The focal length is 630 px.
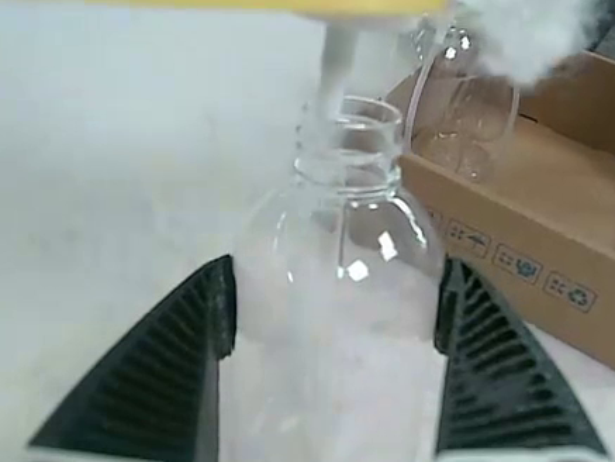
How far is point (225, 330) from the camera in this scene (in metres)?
0.127

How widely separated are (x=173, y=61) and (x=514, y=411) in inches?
14.08

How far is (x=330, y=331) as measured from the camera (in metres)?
0.136

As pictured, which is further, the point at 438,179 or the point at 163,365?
the point at 438,179

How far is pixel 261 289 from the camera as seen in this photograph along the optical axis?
134 millimetres

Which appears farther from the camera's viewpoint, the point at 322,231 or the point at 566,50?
the point at 566,50

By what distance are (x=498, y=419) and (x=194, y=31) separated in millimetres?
391

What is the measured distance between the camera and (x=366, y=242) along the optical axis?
5.06 inches

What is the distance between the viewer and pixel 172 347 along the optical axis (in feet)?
0.342

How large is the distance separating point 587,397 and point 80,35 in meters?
0.359

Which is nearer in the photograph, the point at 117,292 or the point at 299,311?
the point at 299,311

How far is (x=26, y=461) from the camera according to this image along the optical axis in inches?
3.01

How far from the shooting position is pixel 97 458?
0.078 meters

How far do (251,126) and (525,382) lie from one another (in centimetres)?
28.4

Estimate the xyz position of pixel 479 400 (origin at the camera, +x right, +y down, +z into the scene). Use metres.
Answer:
(0.025, 0.024, 0.092)

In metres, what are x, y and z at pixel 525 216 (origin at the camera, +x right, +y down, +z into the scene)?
(0.081, -0.005, 0.232)

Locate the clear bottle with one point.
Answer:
[332,252]

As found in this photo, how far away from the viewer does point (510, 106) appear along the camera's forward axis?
0.344m
